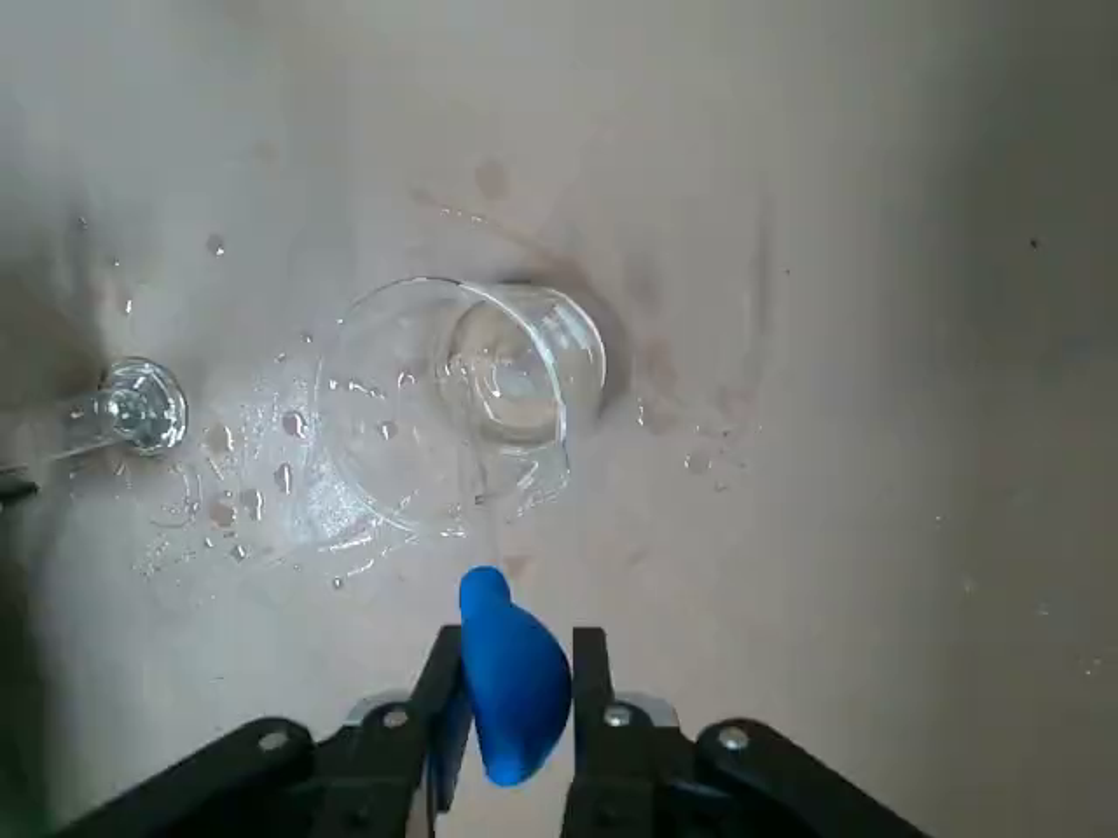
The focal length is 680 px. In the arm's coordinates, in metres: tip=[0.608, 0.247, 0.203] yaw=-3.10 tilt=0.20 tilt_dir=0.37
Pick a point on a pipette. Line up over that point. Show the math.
Pipette: pixel (514, 678)
Spot straight below the gripper: (524, 658)
Gap right in the image: about 0.003 m
Gap up in the image: about 0.007 m (measured parallel to the ground, though from here the point appears below the landing spot)
Image right, in the arm's axes = (cos(yaw), sin(yaw)) = (cos(-3.10), sin(-3.10)) = (-0.999, -0.042)
Image up, in the arm's axes = (-sin(yaw), cos(yaw)) = (0.042, -0.999)
Move = gap right * image right + gap up * image up = 0.003 * (-0.999, -0.042) + 0.007 * (0.042, -0.999) = (-0.003, -0.007) m
Target = tip + move = (0.608, 0.247) + (-0.003, -0.007) = (0.605, 0.240) m
Length of the move = sqrt((-0.003)^2 + (-0.007)^2) = 0.008 m
Already lined up (within 0.02 m)? 0.008 < 0.02, so yes
